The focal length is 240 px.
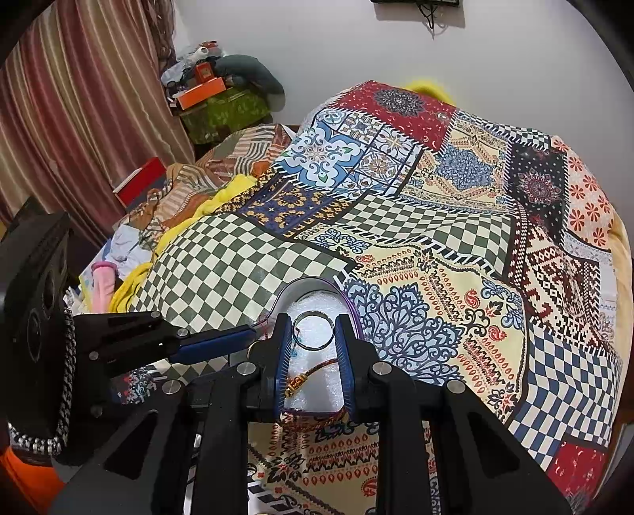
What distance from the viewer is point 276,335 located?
10.2 cm

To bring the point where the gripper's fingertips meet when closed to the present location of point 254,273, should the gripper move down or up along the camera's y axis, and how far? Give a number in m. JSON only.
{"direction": "up", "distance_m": 0.026}

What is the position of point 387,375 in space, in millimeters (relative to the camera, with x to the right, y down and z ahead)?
(27, 38, 73)

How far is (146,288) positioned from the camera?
27.2 cm

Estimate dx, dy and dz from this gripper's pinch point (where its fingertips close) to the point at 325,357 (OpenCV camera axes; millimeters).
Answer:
(10, 28, 29)

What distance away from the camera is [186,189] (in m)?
0.742

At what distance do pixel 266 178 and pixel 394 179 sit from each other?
0.201m

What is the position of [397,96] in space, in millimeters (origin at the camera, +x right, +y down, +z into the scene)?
(205, -385, 445)

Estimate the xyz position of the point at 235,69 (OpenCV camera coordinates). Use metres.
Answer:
(-0.422, -1.117, 1.051)

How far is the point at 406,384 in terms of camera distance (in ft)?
0.223

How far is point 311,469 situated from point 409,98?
2.121ft

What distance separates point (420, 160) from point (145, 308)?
48.1 cm

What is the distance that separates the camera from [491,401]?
4.16 inches

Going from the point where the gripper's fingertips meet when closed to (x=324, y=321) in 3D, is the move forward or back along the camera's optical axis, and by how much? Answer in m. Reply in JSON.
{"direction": "forward", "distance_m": 0.041}

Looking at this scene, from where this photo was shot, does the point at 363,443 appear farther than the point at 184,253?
No

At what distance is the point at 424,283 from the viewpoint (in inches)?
7.70

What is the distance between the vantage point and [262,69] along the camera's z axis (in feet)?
3.666

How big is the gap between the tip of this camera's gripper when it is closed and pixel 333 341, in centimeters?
4.2

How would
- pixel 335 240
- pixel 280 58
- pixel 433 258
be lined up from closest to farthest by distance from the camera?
pixel 433 258 < pixel 335 240 < pixel 280 58

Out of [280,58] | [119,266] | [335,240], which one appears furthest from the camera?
[280,58]

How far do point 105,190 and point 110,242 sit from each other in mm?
802

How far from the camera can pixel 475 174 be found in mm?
351

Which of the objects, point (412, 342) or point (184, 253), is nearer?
point (412, 342)

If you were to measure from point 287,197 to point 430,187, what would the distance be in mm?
224

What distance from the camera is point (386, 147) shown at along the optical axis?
0.379 metres

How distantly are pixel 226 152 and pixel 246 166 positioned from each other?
206 millimetres
